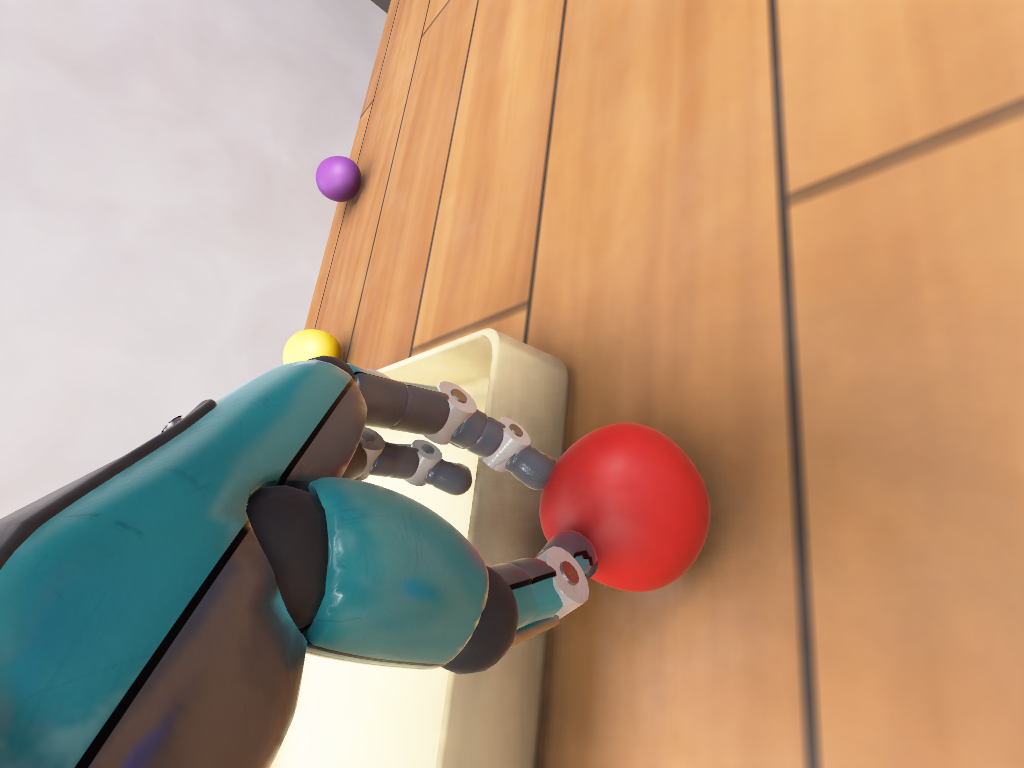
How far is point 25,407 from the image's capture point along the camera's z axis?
1249 millimetres

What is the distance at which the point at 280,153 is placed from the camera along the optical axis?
1778 mm

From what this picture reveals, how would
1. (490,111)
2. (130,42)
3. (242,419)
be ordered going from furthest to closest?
(130,42) > (490,111) > (242,419)

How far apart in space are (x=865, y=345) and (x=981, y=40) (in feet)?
0.23

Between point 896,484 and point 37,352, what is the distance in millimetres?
1768

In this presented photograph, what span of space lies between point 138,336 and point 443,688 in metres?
1.66

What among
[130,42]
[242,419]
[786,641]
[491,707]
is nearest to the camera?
[242,419]

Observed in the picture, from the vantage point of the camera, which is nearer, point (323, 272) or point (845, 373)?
point (845, 373)

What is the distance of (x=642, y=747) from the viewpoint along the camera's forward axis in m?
0.12

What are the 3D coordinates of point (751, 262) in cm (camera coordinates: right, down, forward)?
(6.5, -3.3, 13.3)

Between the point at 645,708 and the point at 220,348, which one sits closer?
the point at 645,708

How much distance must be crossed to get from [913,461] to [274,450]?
113 mm

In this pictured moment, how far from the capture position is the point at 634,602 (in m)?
0.13

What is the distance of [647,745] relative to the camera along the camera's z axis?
0.12 m

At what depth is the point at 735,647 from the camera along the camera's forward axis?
11.0cm

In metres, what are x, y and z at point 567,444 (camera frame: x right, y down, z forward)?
(0.019, 0.020, 0.166)

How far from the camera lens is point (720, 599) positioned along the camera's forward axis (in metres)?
0.12

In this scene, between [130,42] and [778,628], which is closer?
[778,628]

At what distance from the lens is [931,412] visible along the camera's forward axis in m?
0.10

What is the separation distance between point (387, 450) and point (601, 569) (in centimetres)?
5.9

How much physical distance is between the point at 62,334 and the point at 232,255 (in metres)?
0.51

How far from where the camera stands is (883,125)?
11.7 centimetres

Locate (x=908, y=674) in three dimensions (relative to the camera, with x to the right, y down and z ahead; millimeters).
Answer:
(70, 52, 87)
